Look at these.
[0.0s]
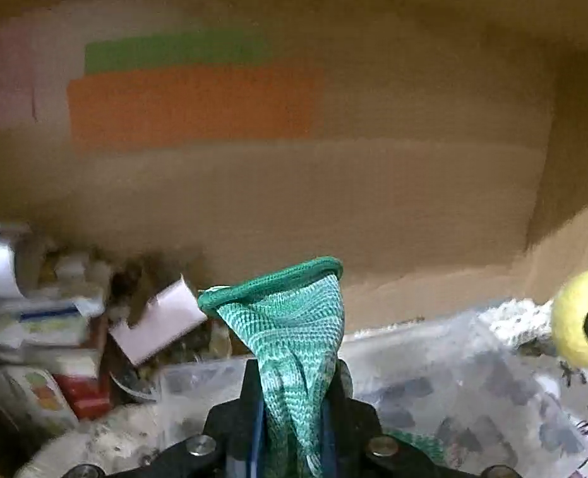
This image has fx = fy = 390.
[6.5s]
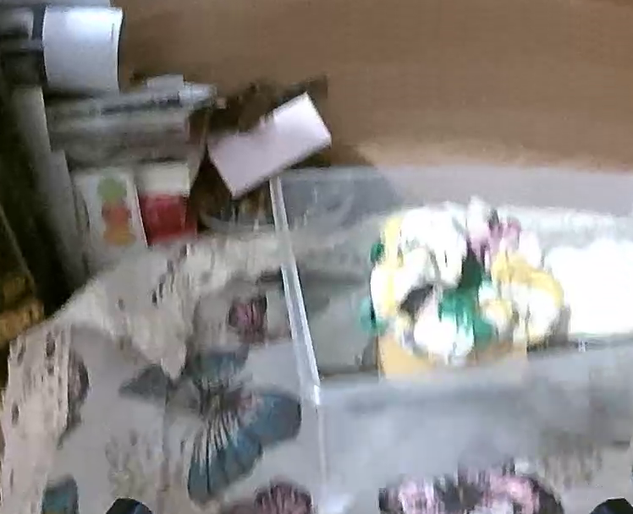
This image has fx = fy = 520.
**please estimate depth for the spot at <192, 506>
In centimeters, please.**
approximately 18.8 cm

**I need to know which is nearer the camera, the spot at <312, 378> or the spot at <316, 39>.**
the spot at <312, 378>

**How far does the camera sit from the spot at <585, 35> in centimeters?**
approximately 37.4 cm

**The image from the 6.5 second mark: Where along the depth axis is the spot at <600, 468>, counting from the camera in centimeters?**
approximately 19.8 cm

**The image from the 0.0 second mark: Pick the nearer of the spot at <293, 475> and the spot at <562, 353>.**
the spot at <293, 475>

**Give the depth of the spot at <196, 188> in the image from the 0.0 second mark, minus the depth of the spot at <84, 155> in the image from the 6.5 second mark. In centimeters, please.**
6.3 cm

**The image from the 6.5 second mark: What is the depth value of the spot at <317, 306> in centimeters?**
approximately 30.2 cm

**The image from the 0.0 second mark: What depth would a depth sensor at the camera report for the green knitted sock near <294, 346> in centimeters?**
approximately 11.2 cm

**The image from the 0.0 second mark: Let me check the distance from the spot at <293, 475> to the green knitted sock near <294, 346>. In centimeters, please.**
approximately 3.8 cm

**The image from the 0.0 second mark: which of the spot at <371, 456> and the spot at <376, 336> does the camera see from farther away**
the spot at <376, 336>

